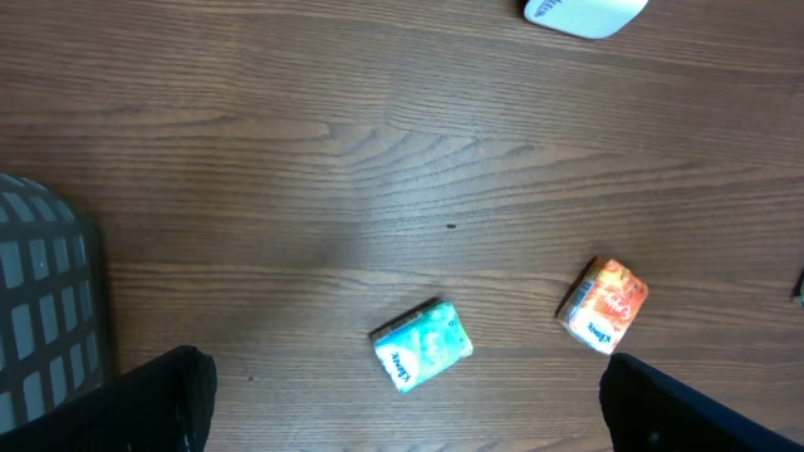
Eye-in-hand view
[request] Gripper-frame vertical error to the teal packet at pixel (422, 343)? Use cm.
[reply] down 16.5
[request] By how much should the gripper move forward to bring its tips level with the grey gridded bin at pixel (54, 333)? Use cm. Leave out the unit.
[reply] 11.0
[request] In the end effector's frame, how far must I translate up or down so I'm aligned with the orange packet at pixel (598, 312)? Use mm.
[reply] down 158
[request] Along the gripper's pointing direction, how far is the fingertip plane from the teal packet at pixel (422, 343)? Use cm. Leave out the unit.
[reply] 19.3
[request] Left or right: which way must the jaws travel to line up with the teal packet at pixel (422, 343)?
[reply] right
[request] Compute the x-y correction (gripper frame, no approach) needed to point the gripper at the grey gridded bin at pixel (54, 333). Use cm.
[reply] left 20.1 / down 8.5
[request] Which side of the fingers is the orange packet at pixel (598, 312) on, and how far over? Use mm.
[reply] right 175
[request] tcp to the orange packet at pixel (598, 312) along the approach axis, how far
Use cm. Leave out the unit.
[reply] 22.5
